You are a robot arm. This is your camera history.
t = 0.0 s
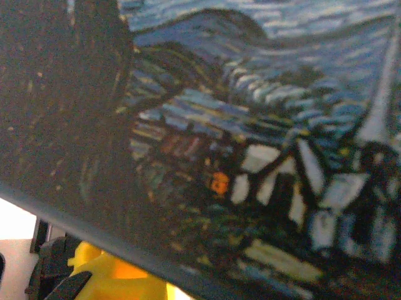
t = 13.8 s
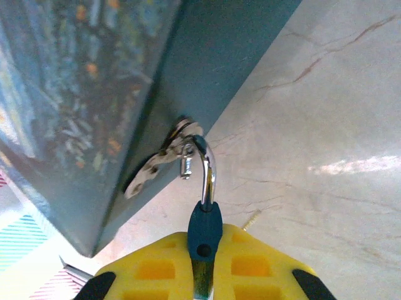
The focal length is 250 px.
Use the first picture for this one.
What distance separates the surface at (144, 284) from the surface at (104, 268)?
13mm
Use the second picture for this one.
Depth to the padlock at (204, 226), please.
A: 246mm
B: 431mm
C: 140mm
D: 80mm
D
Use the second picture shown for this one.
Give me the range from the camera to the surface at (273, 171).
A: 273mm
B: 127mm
B
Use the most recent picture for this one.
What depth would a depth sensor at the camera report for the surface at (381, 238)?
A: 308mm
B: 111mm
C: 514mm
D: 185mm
B
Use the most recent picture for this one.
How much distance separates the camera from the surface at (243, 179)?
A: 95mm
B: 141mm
B
